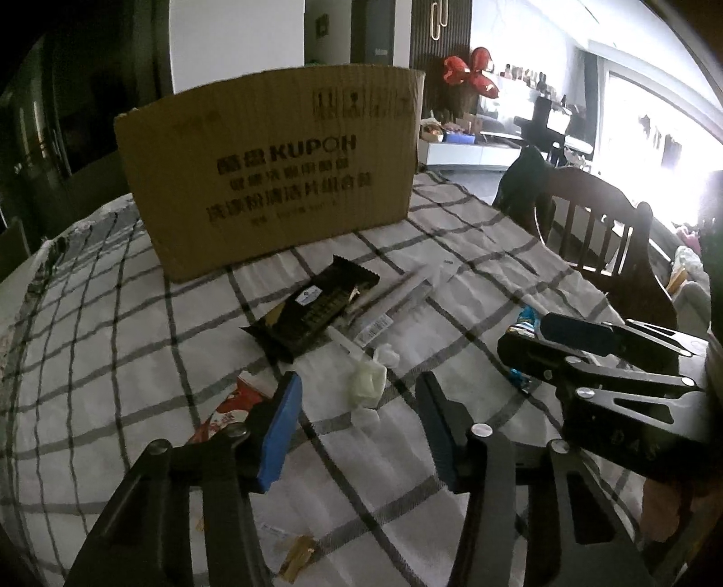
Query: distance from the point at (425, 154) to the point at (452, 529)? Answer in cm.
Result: 230.6
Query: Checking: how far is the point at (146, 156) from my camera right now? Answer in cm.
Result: 12.0
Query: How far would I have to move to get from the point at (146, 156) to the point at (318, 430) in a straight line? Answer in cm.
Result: 19.8
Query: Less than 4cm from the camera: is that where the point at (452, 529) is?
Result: No.
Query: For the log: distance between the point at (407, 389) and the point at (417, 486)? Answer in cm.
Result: 5.5
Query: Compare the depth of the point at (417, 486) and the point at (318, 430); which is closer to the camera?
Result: point at (417, 486)
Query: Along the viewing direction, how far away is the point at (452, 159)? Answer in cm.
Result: 200.7
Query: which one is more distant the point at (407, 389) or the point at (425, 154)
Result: point at (425, 154)
